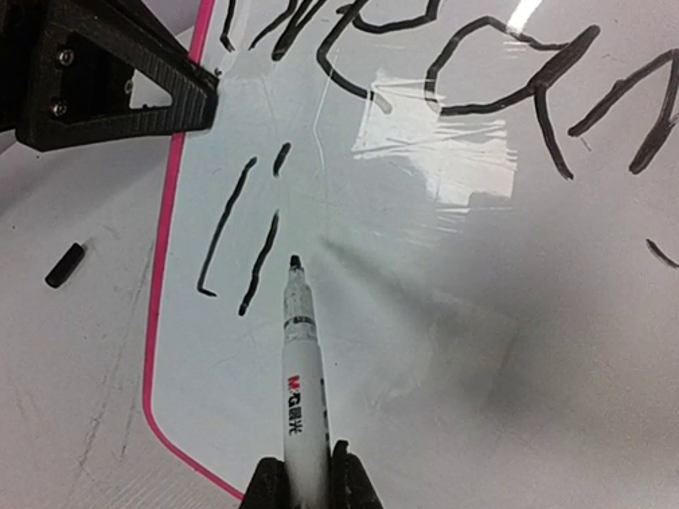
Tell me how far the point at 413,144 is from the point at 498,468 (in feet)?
0.387

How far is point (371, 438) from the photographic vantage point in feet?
0.562

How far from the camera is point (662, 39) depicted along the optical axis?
94mm

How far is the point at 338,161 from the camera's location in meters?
0.144

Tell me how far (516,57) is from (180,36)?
535 mm

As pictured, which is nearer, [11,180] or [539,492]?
[539,492]

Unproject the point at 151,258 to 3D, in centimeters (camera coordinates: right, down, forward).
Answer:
(-14.7, 0.4, 34.3)

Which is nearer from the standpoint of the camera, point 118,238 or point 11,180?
point 118,238

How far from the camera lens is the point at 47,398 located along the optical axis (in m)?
0.280

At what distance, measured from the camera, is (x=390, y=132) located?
13.4cm

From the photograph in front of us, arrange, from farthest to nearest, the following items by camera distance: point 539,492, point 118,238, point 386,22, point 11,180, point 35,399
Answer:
1. point 11,180
2. point 118,238
3. point 35,399
4. point 539,492
5. point 386,22

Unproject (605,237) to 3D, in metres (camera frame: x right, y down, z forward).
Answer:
(0.075, -0.004, 0.117)

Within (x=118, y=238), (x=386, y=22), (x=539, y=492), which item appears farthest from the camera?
(x=118, y=238)

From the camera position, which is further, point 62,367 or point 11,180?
point 11,180

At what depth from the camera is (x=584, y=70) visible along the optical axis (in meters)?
0.106

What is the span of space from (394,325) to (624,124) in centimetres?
9.5

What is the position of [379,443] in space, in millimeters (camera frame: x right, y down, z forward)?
(16, 74, 170)

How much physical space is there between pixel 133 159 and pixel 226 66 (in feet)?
0.992

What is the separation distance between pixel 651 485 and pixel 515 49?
154 millimetres

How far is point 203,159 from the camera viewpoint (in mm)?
165

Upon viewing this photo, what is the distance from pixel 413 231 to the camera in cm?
14.0

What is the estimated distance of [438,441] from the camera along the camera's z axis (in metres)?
0.159

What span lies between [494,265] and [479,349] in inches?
1.14
